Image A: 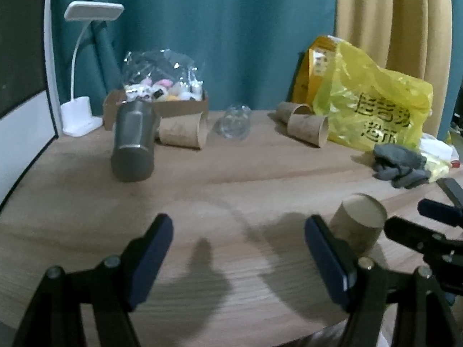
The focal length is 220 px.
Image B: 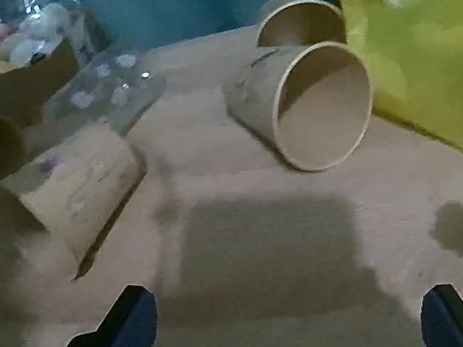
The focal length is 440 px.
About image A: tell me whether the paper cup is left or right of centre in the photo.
right

